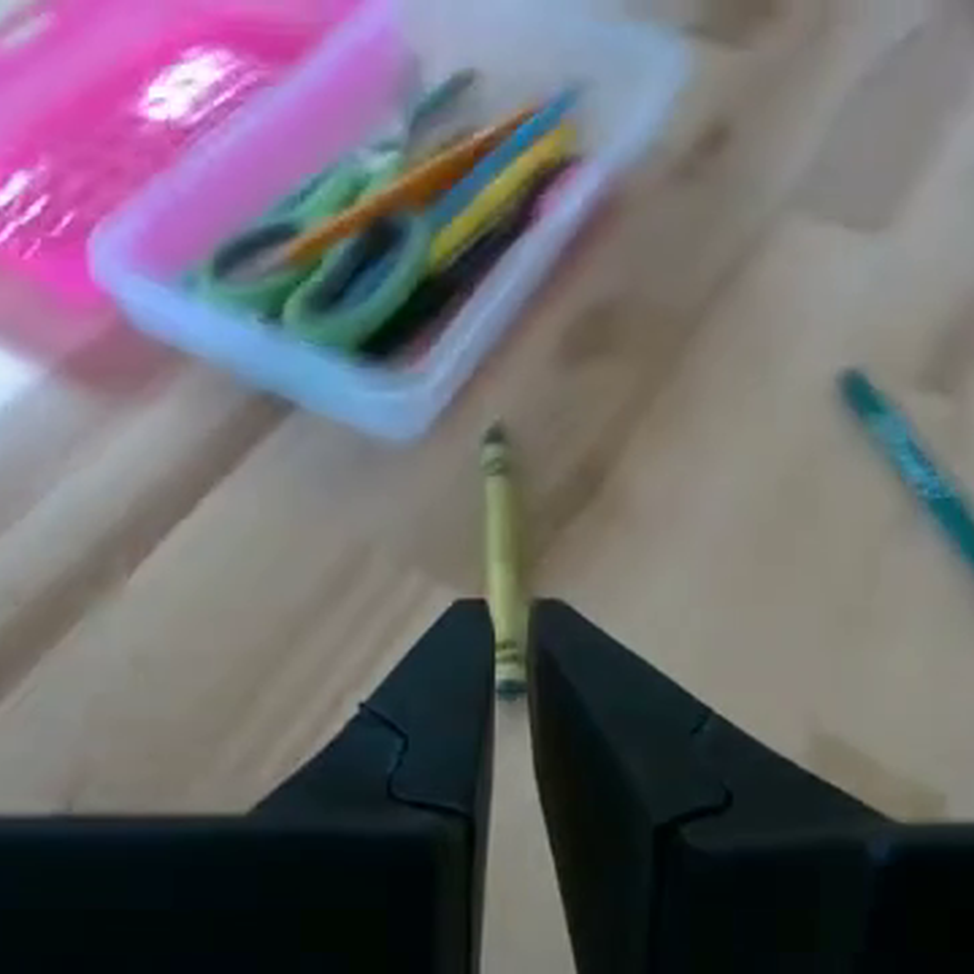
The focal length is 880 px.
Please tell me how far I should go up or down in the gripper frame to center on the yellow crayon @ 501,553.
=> 50 mm down
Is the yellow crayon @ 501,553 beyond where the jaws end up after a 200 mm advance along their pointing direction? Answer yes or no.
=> no
